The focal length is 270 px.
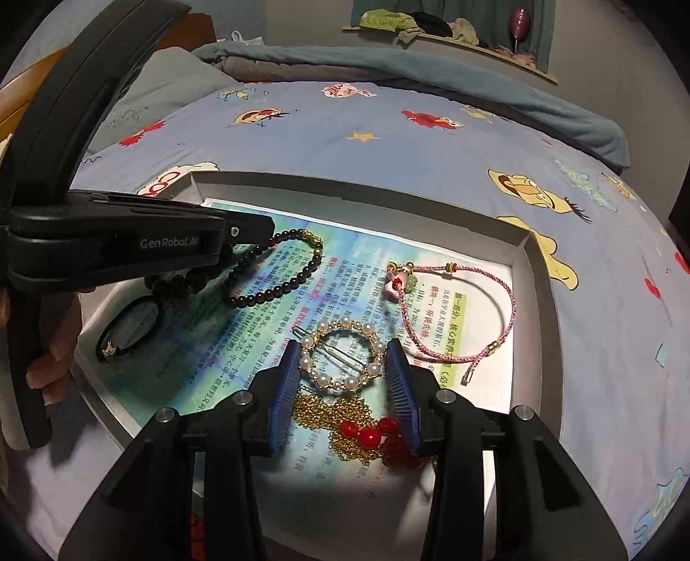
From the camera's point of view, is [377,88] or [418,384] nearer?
[418,384]

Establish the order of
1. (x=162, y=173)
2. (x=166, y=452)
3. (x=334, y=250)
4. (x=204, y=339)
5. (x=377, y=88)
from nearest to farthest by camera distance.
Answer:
1. (x=166, y=452)
2. (x=204, y=339)
3. (x=334, y=250)
4. (x=162, y=173)
5. (x=377, y=88)

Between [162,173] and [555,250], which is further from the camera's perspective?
[162,173]

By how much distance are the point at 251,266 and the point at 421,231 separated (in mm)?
116

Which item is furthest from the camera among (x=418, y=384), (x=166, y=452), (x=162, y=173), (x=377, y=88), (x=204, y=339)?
(x=377, y=88)

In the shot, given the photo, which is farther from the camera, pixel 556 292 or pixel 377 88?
pixel 377 88

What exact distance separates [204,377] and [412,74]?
0.964 metres

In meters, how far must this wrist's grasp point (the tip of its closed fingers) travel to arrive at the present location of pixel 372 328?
0.021

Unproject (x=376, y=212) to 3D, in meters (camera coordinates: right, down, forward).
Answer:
(0.024, -0.048, 0.177)

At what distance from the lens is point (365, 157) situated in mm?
290

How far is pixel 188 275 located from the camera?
0.153 metres

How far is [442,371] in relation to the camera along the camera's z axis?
0.392 ft

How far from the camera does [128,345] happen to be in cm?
12.6

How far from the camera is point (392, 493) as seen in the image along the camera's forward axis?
0.084m

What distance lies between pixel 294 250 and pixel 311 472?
13.5 centimetres

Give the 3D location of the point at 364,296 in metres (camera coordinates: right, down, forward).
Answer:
(0.013, 0.008, 0.151)

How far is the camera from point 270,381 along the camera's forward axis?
88 millimetres

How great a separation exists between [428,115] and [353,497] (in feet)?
2.009

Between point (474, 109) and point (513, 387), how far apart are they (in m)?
0.814

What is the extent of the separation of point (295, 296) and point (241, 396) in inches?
3.26

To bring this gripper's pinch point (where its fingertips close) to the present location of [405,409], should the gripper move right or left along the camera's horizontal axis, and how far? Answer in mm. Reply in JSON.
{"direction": "right", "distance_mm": 20}

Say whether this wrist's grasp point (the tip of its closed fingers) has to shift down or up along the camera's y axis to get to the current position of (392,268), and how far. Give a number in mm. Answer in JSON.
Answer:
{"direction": "up", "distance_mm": 46}

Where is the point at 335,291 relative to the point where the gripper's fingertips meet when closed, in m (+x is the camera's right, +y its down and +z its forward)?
(-0.005, -0.032, 0.025)

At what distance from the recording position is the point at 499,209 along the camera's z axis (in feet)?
0.732

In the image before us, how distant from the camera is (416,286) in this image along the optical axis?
15.4cm

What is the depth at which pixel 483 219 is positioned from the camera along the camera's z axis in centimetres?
14.9

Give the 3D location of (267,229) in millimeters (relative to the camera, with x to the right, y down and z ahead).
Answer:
(-46, -33, 159)
